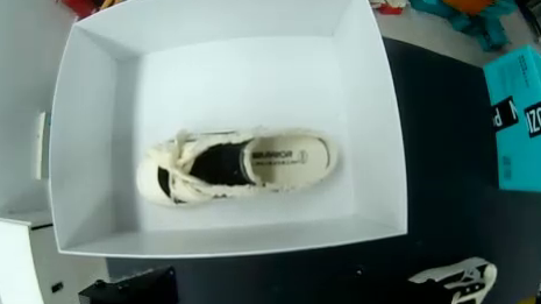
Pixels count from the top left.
| camera range to the white box near (271, 51) | 34 centimetres |
| width (the shoe near (193, 168)) | 7 centimetres |
| the shoe near (193, 168) camera depth | 29 centimetres |
